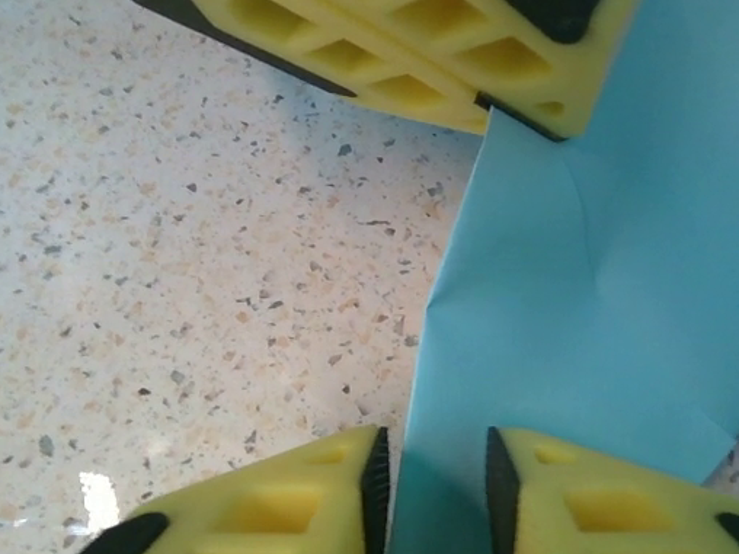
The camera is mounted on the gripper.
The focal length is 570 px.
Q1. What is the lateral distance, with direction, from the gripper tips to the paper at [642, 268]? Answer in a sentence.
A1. The horizontal offset in the image from the tool tip to the paper at [642, 268] is 4.6 cm to the right.

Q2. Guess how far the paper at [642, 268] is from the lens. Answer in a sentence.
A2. The photo places the paper at [642, 268] at a depth of 12.8 cm.

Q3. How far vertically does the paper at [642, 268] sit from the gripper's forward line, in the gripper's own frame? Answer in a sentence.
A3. On the wrist cam picture, the paper at [642, 268] is away from where the fingers aim, vertically, by 1.1 cm up.

